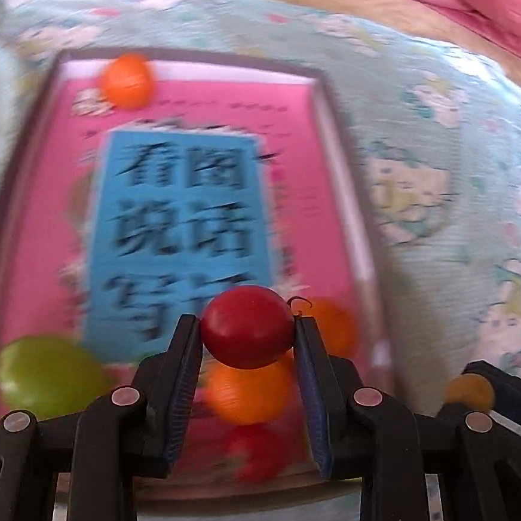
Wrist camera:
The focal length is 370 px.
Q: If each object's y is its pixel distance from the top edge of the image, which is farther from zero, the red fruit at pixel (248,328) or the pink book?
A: The red fruit.
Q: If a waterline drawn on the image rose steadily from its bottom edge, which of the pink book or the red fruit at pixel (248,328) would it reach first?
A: The red fruit.
